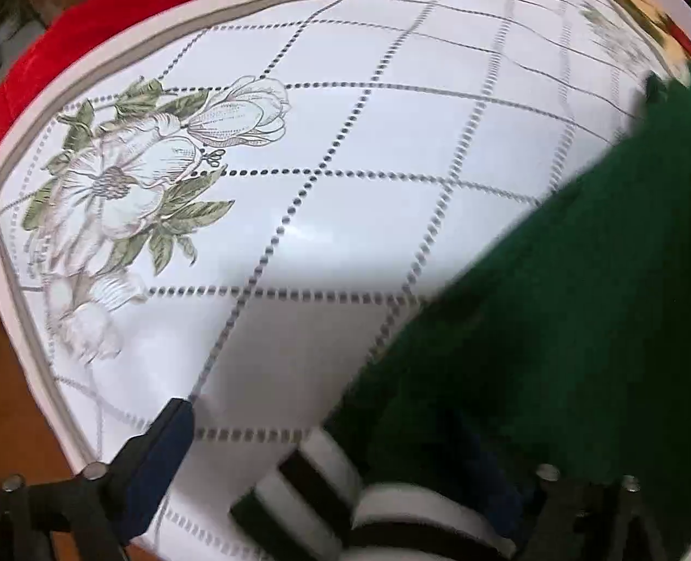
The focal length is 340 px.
Input: Find the distance between point (521,75) and the camera.
A. 0.15 metres
B. 0.08 metres
Output: A
Input: Let me know the depth of point (517,113).
A. 0.09 metres
B. 0.14 metres
Output: B
Input: Next: point (381,215) or point (398,62), which is closer to the camera?
A. point (381,215)
B. point (398,62)
Output: A
Input: How far is point (471,147) from where the picture was taken?
A. 0.13 metres
B. 0.26 metres
Output: A
Input: Can you estimate how far point (517,113) is from point (284,125)?
A. 0.54 metres
B. 0.12 metres
C. 0.25 metres
Output: B
